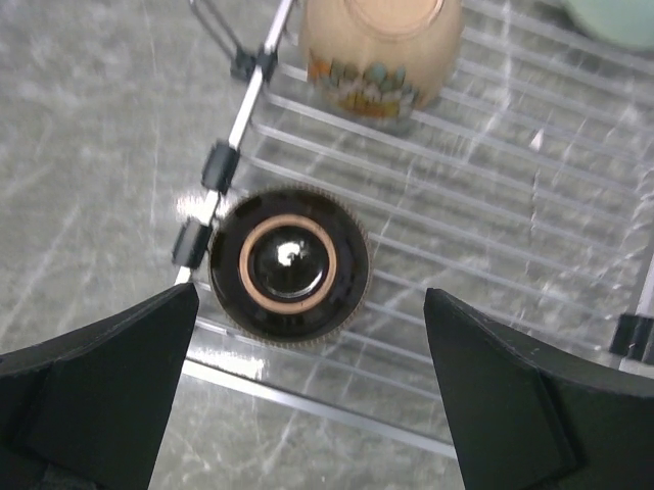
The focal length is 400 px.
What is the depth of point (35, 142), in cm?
31.7
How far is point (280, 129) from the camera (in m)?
0.326
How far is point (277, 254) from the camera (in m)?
0.221
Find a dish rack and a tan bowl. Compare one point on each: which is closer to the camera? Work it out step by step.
Dish rack: pixel (507, 199), depth ≈ 33.4 cm
Tan bowl: pixel (380, 56), depth ≈ 23.5 cm
Compare the depths: 23.5 < 33.4
Closer to the camera: tan bowl
